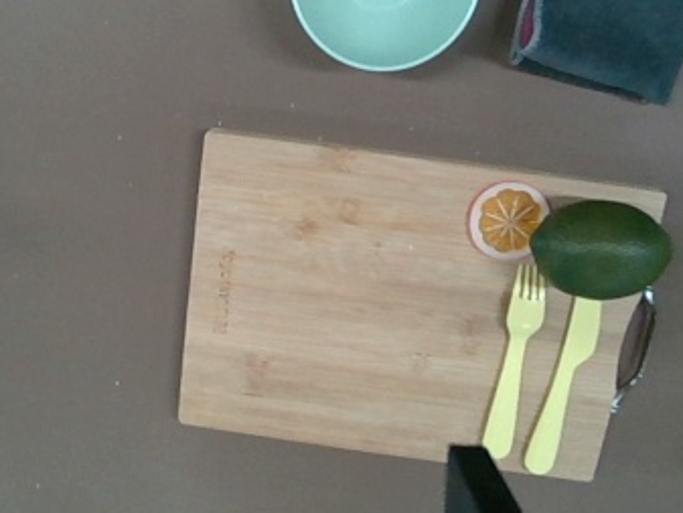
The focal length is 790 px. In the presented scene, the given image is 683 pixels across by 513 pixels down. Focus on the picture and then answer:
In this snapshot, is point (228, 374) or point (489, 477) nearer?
point (489, 477)

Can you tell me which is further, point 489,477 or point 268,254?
point 268,254

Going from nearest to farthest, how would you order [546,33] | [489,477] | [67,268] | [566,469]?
[489,477], [546,33], [67,268], [566,469]

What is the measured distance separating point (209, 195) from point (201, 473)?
24.4 centimetres

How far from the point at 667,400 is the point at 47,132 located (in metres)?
0.52

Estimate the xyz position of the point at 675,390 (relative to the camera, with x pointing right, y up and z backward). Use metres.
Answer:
(0.254, -0.101, -0.635)

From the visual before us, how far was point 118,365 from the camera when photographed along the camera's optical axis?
24.75 inches

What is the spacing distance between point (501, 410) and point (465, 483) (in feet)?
1.64

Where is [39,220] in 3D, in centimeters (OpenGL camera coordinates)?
(-23.3, 2.8, -58.7)

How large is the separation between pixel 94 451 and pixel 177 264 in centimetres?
18.4

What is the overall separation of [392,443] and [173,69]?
333mm

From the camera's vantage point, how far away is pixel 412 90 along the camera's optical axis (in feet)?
1.82

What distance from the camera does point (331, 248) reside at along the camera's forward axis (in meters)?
0.58

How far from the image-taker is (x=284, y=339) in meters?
0.60

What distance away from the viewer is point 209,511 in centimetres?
67.4

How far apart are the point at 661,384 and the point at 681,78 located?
23.5cm

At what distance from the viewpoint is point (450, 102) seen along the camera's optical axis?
55.8cm

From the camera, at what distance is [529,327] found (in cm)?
59.2

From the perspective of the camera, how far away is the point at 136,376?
2.074 feet

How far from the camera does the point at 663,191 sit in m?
0.58

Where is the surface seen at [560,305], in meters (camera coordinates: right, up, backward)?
(0.158, -0.034, -0.594)

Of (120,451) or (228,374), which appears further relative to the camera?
(120,451)

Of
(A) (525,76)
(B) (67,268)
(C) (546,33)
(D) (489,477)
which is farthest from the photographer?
(B) (67,268)
